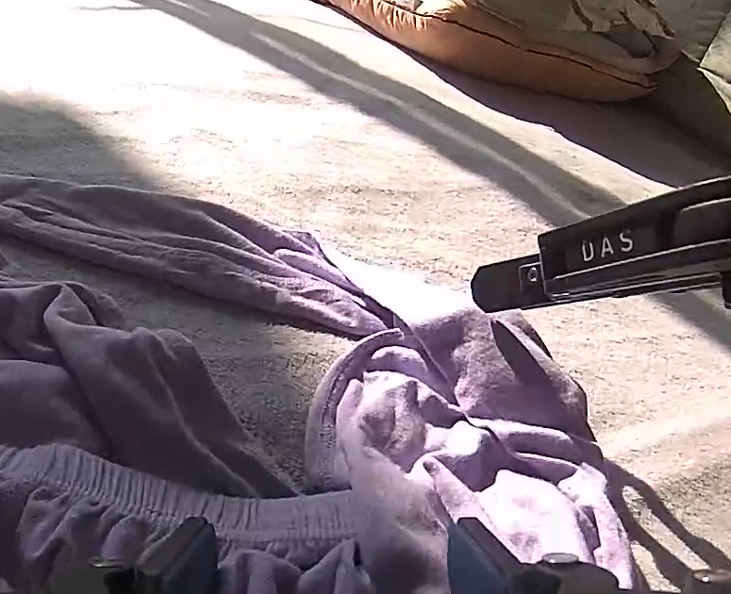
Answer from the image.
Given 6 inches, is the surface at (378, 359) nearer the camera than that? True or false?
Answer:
false
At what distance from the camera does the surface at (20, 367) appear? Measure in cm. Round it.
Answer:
21 centimeters
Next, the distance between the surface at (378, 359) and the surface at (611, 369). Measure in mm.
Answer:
143 millimeters
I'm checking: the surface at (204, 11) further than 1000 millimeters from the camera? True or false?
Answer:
false
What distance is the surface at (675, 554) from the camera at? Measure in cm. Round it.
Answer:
24 centimeters
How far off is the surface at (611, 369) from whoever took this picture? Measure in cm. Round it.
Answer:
34 centimeters
